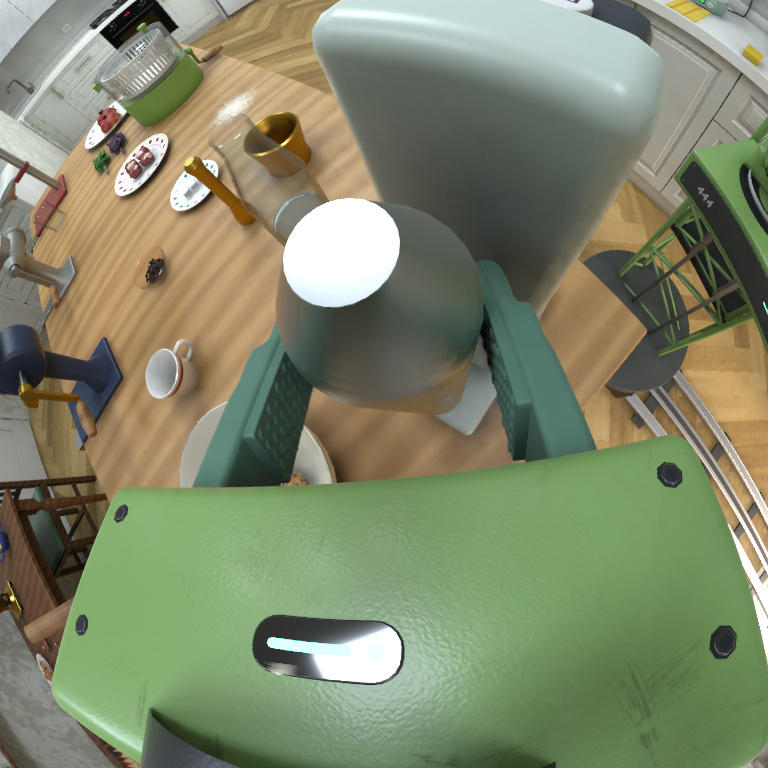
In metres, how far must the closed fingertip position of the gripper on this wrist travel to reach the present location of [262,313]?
0.411

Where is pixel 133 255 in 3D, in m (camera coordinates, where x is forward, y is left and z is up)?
(0.593, 0.515, 0.264)

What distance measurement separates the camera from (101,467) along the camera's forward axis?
0.556m

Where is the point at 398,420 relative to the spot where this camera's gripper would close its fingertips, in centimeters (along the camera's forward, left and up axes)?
(30.6, -1.4, -8.2)

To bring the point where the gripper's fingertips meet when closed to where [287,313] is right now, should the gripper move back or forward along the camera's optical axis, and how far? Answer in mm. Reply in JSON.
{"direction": "back", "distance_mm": 63}

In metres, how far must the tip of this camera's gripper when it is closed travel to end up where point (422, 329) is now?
0.070

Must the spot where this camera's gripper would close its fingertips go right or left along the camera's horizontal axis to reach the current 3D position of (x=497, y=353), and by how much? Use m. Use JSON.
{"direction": "right", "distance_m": 0.024}

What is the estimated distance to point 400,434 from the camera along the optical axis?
445 mm

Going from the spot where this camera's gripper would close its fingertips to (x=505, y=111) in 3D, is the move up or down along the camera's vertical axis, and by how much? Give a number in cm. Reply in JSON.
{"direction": "up", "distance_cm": 2.6}

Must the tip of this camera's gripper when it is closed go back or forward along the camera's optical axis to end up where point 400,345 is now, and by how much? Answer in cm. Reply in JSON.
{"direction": "back", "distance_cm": 6.5}

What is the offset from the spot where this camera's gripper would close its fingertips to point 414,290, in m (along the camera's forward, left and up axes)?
(-0.072, -0.002, -0.018)

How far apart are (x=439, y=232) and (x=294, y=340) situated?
4.3 cm

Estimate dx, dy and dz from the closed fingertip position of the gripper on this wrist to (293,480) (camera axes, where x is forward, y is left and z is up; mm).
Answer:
(293, 117, -157)

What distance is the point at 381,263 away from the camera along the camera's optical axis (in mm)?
65

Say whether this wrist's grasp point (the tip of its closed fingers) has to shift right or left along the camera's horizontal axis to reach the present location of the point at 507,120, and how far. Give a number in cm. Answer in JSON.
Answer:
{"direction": "right", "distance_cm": 2.5}

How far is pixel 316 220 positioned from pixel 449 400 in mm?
129

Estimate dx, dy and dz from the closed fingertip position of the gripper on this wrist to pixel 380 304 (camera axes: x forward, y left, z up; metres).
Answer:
(-0.074, 0.004, -0.022)

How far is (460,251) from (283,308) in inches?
1.78

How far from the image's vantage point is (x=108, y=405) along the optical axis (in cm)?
56.4

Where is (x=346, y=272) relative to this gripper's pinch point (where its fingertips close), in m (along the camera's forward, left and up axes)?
(-0.075, 0.011, -0.016)
